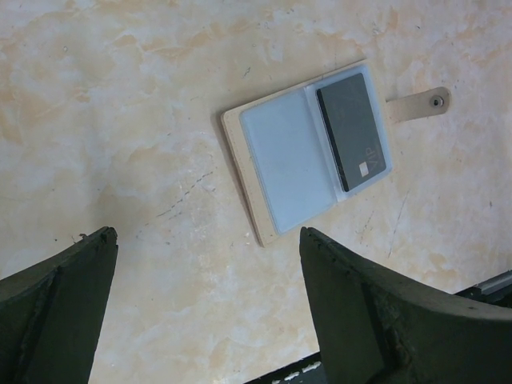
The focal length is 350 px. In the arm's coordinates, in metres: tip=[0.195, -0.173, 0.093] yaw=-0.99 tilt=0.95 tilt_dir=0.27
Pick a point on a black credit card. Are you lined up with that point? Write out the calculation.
Black credit card: at (342, 96)
Spot straight below the gripper: (157, 223)
Offset right in the image ~ 0.145 m
Offset up in the image ~ 0.097 m
Image right, in the arm's axes = (cos(yaw), sin(yaw)) = (cos(-0.99), sin(-0.99)) = (0.549, -0.836)
Image up, in the arm's axes = (-sin(yaw), cos(yaw)) = (0.836, 0.549)
Move = offset right * image right + offset up * image up = 0.145 * (0.549, -0.836) + 0.097 * (0.836, 0.549) = (0.161, -0.068) m
Target = tip + move = (0.195, -0.173) + (0.161, -0.068) = (0.356, -0.241) m
Distance to move = sqrt(0.161**2 + (-0.068)**2) = 0.175 m
Lined up (within 0.02 m)? 0.175 >= 0.02, so no
